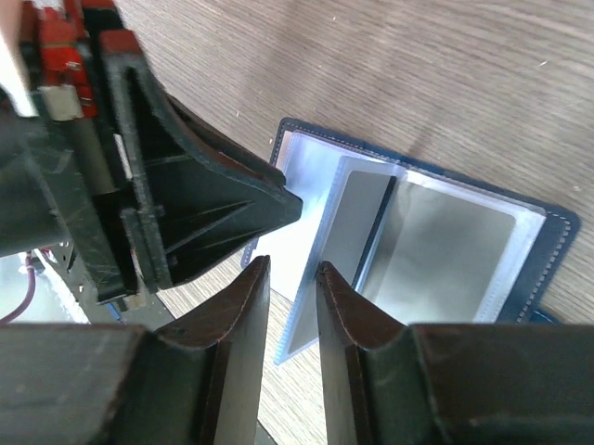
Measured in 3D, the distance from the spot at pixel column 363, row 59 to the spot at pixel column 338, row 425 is 17.4cm.
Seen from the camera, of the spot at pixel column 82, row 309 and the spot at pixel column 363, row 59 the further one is the spot at pixel column 82, row 309.
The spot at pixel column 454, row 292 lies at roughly 17.1cm from the camera.
